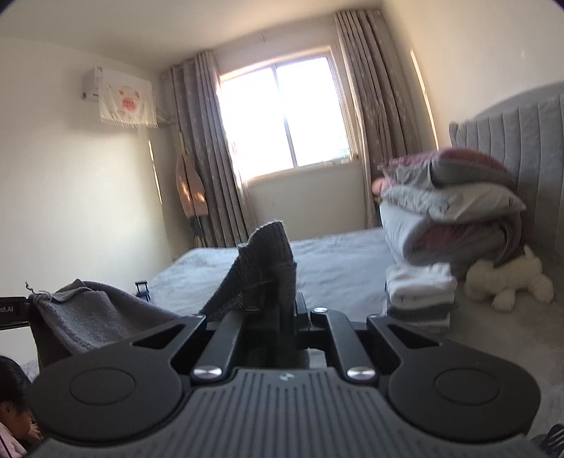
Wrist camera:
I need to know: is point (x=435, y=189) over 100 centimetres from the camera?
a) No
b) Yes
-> a) No
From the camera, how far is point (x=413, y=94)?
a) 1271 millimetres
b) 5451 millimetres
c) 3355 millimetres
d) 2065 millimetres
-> d) 2065 millimetres
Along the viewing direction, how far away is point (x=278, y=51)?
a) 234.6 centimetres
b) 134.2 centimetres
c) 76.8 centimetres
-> a) 234.6 centimetres
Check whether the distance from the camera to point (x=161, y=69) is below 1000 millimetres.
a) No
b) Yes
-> a) No
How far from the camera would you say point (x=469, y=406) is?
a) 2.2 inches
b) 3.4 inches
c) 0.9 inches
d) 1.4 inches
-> d) 1.4 inches
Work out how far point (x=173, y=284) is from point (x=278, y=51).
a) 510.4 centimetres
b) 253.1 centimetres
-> b) 253.1 centimetres
